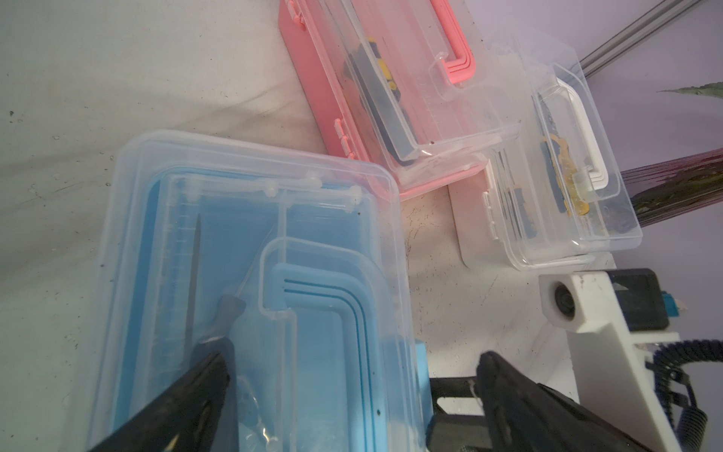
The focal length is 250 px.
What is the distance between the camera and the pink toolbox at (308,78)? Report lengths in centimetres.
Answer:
approximately 27.4 cm
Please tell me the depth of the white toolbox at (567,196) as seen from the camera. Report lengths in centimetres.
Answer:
approximately 28.5 cm
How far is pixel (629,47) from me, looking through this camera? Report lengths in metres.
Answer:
approximately 0.526 m
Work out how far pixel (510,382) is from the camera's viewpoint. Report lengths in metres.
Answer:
approximately 0.078 m
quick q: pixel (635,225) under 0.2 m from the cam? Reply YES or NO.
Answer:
NO
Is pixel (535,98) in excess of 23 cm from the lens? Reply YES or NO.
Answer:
YES
